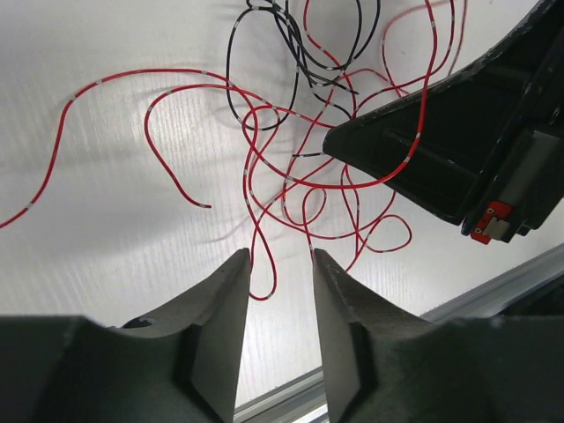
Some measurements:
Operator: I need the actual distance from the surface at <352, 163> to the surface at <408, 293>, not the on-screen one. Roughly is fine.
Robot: approx 0.17 metres
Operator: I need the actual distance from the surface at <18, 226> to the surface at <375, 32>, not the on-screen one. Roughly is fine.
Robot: approx 0.23 metres
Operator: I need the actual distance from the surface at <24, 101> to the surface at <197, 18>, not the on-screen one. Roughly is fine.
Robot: approx 0.09 metres
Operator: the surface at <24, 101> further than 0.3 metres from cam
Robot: No
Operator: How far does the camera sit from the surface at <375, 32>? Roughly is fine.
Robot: Roughly 0.21 metres from the viewpoint.
